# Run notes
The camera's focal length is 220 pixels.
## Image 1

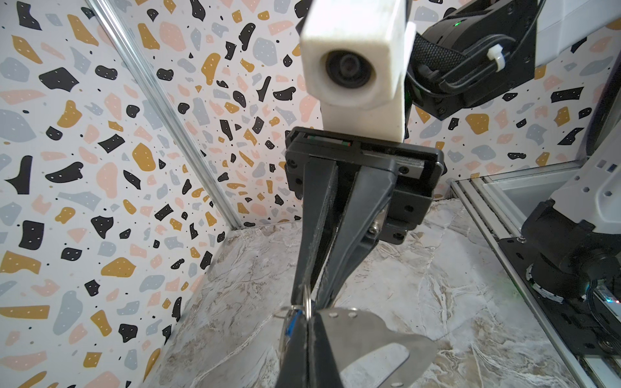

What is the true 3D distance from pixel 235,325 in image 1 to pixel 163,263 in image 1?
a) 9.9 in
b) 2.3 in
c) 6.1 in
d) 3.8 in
a
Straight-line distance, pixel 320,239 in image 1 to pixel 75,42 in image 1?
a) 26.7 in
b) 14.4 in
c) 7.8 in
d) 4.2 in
a
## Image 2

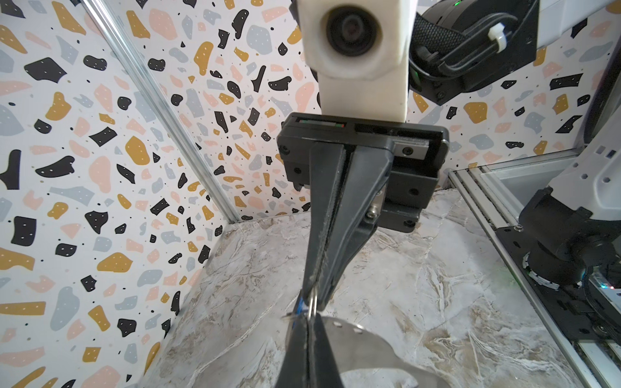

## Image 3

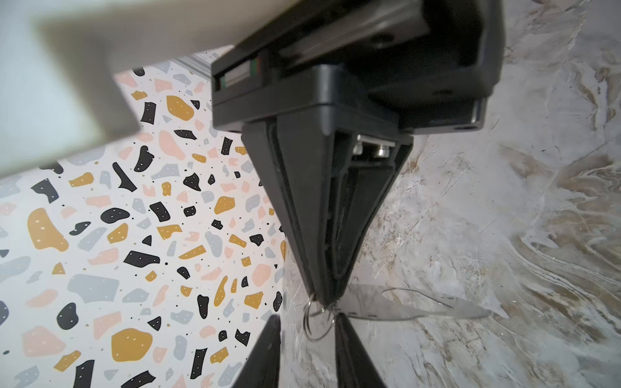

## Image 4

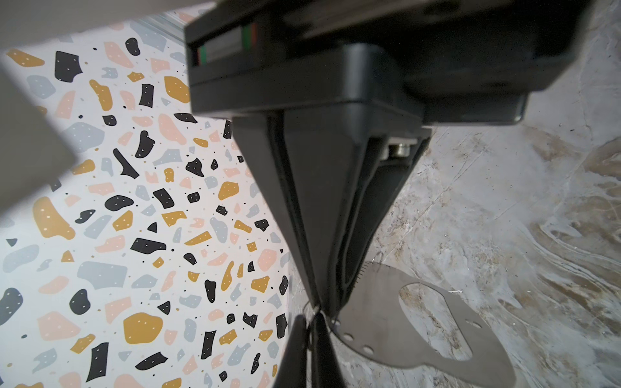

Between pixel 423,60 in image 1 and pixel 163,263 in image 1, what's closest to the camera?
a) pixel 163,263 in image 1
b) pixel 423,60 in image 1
b
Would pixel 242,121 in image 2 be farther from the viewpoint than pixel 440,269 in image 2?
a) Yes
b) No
a
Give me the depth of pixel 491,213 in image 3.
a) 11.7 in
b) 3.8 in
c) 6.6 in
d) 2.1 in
a
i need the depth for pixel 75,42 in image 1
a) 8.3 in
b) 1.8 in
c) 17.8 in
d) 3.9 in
c
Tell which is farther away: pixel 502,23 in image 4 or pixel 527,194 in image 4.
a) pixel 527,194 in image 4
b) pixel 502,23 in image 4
a
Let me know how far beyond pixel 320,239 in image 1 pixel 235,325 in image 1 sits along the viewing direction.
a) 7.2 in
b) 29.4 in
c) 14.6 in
c
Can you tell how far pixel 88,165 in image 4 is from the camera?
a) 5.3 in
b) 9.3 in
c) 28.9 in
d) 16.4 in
d
